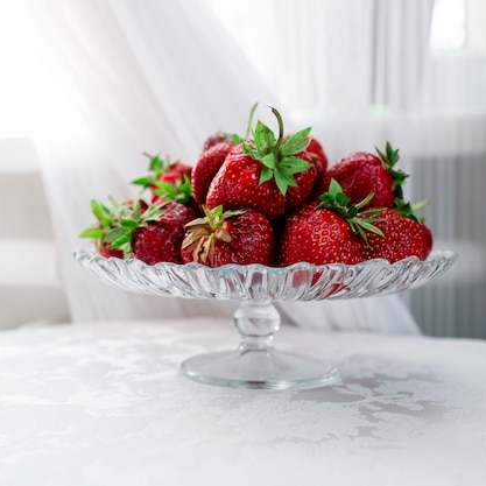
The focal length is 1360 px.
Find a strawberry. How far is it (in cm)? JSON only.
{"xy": [265, 173], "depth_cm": 71.8}
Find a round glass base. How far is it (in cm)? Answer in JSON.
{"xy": [259, 370], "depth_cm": 77.3}
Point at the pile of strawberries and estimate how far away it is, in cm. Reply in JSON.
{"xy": [266, 206], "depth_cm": 72.8}
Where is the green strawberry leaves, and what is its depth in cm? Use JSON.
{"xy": [277, 152], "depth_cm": 72.5}
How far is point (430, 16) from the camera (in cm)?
97.6
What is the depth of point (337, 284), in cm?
71.1
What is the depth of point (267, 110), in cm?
95.1
